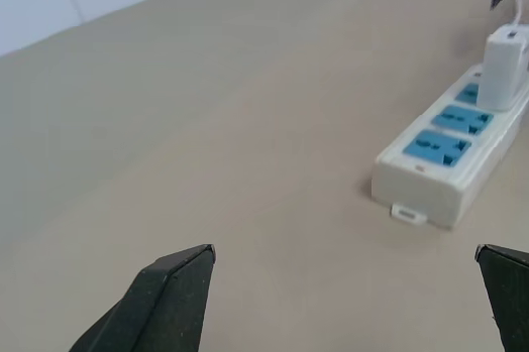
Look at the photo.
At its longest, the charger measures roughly 6.2 centimeters.
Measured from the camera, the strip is 25.0 centimeters away.
